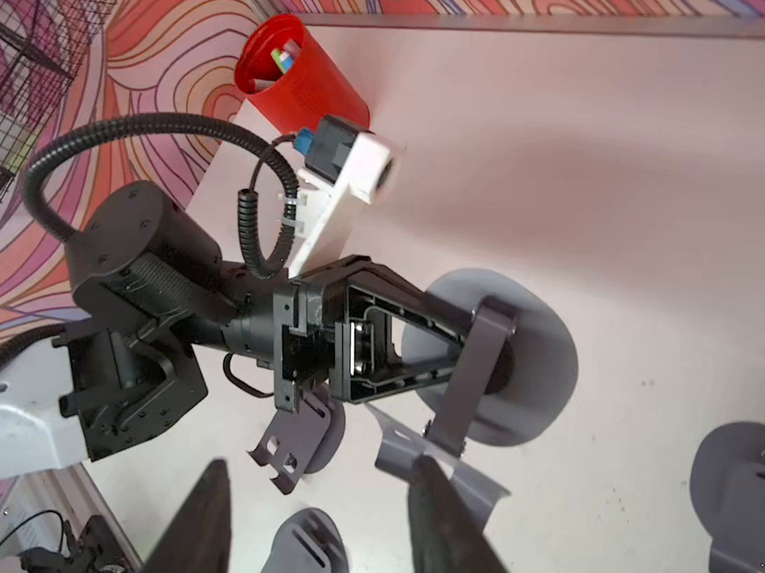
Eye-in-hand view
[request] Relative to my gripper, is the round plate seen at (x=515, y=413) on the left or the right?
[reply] right
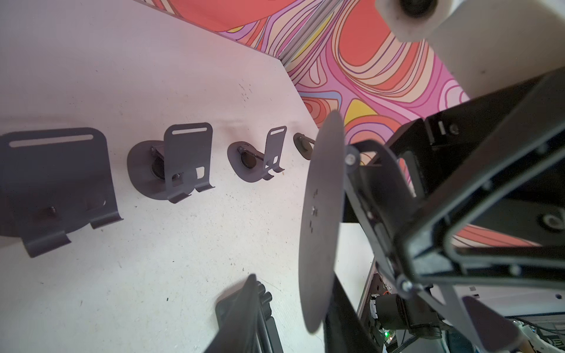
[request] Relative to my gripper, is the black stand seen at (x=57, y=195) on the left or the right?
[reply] left
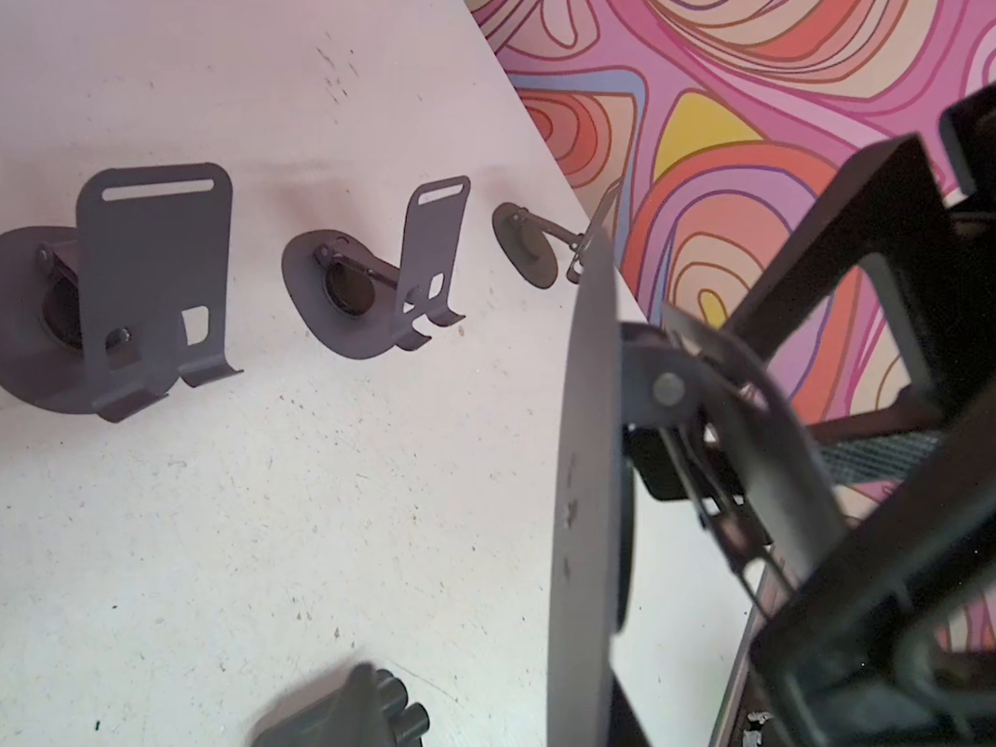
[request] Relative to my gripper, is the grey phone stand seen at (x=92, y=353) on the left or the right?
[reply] left
